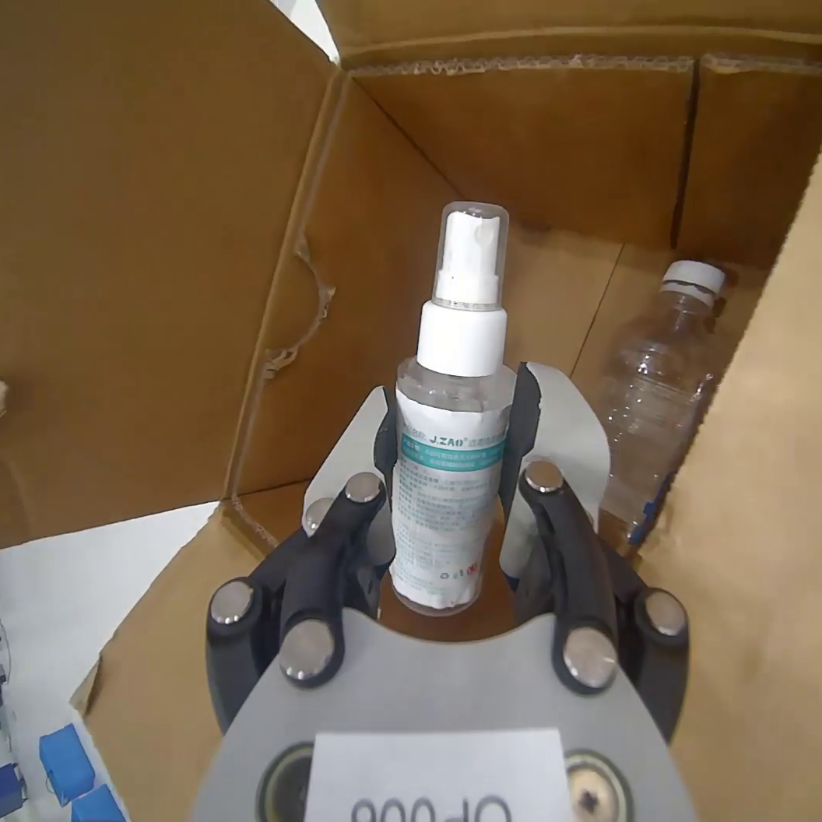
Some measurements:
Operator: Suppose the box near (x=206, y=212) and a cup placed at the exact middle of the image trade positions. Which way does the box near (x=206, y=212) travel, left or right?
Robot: Right.
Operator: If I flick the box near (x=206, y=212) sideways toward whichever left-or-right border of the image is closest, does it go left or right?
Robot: Left.
